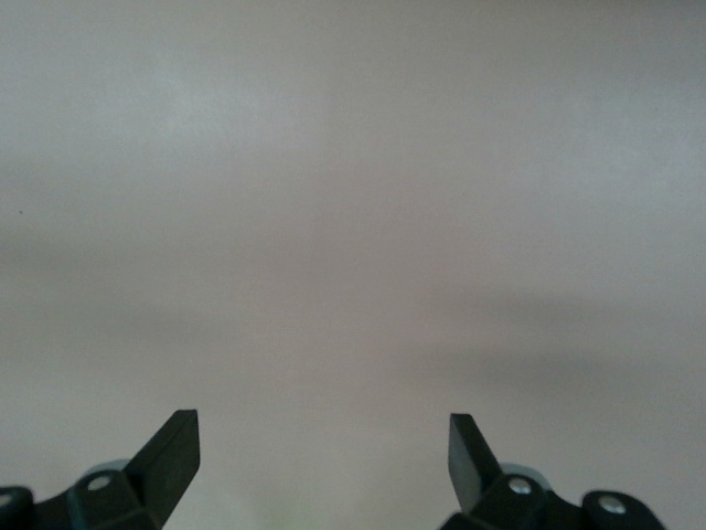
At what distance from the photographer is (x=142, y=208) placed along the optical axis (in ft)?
1.75

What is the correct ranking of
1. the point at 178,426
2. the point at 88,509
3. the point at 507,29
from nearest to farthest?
the point at 88,509
the point at 178,426
the point at 507,29

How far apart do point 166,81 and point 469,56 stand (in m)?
0.36

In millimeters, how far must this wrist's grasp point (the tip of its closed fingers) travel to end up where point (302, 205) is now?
387

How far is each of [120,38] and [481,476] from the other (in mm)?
591

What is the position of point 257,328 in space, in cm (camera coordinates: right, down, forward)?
(-12.8, 8.0, 55.6)

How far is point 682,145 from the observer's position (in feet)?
1.60

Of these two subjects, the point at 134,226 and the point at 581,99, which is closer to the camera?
the point at 581,99

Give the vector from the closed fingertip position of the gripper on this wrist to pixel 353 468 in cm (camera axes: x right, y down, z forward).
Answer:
(0.8, 21.9, 42.3)

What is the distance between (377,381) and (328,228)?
8.30 inches

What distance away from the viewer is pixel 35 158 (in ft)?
1.74

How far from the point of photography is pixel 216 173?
0.52 m

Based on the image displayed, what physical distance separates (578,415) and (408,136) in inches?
16.55

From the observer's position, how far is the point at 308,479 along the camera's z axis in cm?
59.4

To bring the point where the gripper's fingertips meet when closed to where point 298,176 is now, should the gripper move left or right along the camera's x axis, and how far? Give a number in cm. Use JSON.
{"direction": "left", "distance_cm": 5.9}

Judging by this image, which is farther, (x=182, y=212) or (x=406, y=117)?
(x=182, y=212)

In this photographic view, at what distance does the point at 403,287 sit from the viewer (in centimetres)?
53.6

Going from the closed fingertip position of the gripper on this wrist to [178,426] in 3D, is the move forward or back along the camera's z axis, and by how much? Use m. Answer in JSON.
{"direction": "back", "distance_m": 0.029}

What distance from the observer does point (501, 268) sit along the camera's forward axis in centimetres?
52.5

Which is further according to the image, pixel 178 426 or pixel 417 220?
pixel 417 220

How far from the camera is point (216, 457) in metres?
0.59

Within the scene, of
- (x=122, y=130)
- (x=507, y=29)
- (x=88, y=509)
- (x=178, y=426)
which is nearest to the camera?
(x=88, y=509)

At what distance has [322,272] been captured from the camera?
0.54m

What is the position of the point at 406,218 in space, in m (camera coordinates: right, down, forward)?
(0.062, -0.059, 0.520)

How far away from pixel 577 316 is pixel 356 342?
279mm

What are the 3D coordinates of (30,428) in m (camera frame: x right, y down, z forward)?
(-0.463, 0.231, 0.601)

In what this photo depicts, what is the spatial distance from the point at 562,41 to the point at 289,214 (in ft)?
1.21
